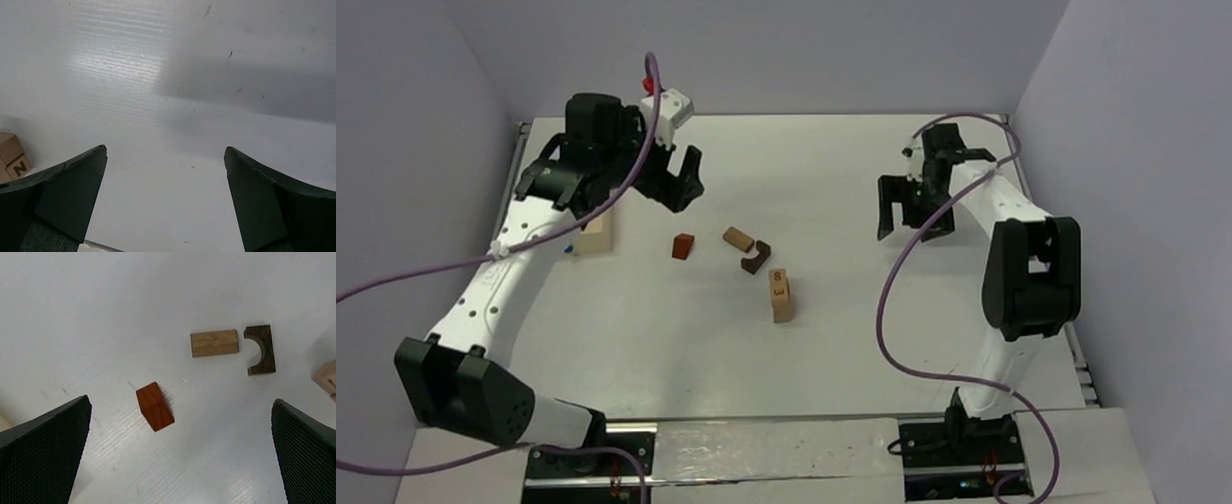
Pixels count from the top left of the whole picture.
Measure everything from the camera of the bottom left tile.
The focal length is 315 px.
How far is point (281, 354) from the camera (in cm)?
41.1
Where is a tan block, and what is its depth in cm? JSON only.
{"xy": [215, 343], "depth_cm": 40.1}
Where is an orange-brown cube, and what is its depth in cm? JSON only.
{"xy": [154, 406], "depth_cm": 38.0}
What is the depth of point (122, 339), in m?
0.420
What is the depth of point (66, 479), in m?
0.122
